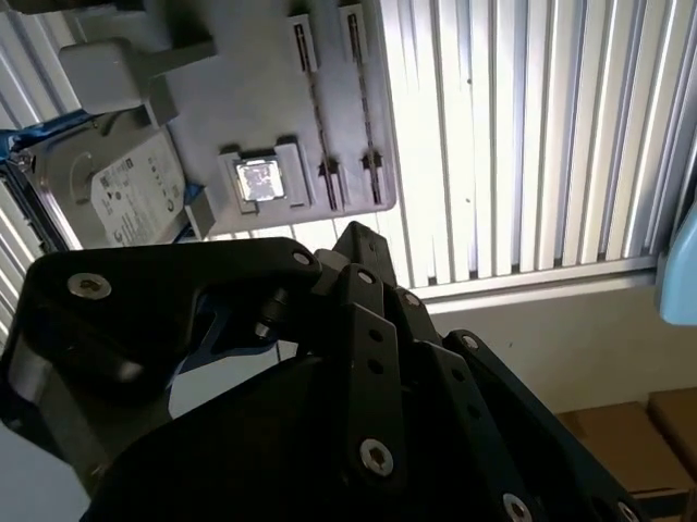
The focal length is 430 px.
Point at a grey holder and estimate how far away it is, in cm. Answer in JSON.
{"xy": [112, 76], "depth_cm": 19.1}
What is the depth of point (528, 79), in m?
0.323
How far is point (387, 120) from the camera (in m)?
0.332
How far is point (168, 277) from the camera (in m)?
0.085
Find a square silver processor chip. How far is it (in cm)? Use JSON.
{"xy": [259, 179], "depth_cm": 34.8}
